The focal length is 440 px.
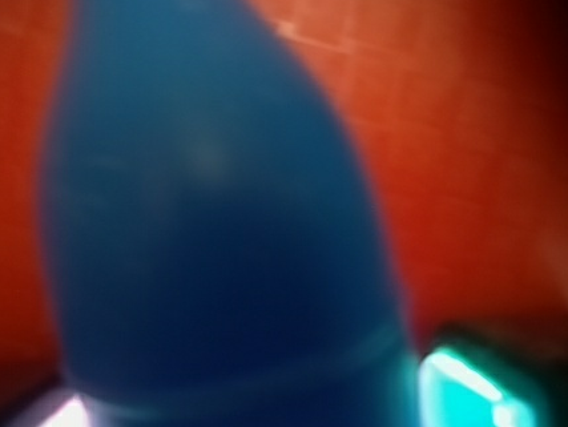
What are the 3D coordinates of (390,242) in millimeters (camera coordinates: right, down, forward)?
(15, 4, 62)

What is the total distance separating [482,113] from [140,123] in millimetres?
50

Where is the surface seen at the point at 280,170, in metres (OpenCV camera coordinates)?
(-0.001, -0.006, 0.060)

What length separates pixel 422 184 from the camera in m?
0.07

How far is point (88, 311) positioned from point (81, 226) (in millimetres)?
12

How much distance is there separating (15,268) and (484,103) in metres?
0.07

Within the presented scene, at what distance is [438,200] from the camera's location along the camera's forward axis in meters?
0.07

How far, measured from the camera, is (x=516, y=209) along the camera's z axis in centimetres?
6.8

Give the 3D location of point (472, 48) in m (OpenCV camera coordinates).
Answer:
(0.028, -0.024, 0.065)

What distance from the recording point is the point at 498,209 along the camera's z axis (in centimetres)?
6.8

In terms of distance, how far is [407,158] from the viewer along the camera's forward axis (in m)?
0.07

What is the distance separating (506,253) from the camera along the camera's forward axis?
0.07m

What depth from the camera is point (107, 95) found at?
57 mm

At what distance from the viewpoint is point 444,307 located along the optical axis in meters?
0.06

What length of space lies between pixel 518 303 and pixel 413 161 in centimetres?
2.8

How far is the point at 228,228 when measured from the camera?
0.197 ft

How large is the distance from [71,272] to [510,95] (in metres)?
0.07
